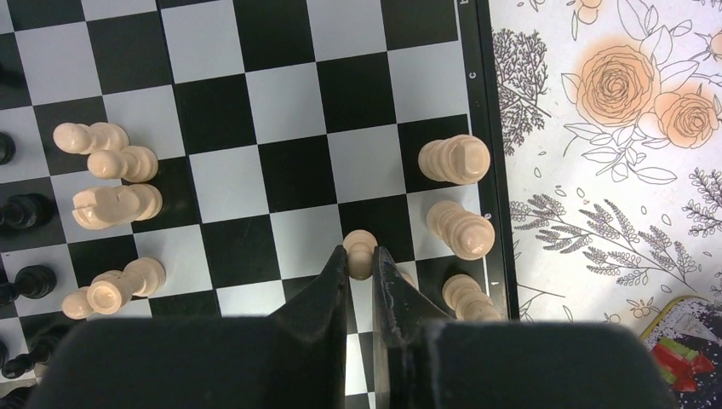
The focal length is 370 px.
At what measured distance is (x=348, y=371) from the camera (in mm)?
65

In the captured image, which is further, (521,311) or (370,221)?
(521,311)

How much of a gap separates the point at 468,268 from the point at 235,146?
0.121 meters

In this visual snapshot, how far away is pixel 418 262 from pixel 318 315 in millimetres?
101

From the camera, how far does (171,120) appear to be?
6.43 inches

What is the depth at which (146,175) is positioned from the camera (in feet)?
0.522

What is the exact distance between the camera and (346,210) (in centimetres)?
16.9

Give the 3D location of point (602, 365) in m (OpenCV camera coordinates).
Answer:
(0.020, 0.013, 0.031)

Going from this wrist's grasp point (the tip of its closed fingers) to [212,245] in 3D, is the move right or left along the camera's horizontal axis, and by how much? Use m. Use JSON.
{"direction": "left", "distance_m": 0.070}

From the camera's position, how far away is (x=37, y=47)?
0.159 metres

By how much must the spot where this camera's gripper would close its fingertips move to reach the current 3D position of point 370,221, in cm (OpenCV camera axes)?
(0.4, -1.3, 2.0)

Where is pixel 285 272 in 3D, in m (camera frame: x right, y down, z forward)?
(-0.037, 0.030, 0.172)

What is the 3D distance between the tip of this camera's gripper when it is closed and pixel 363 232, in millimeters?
13

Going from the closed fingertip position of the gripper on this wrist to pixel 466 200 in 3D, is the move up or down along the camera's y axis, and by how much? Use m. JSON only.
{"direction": "up", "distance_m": 0.022}

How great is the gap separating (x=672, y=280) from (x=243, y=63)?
23.9 cm

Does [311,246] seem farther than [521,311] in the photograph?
No

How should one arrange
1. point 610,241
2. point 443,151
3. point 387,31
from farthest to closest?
point 610,241 → point 387,31 → point 443,151

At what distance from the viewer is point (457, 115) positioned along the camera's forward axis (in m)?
0.164

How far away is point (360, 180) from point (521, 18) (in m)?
0.110

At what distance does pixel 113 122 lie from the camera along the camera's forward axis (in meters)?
0.163

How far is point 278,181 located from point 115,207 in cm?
6.4

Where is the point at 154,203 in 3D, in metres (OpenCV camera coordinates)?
(-0.092, -0.002, 0.160)

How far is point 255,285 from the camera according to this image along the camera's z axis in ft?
0.567

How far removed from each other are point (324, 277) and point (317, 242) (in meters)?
0.067

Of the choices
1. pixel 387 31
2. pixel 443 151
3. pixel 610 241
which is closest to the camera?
pixel 443 151

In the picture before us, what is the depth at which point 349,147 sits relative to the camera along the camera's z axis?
0.165 m

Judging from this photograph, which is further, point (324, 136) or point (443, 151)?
point (324, 136)
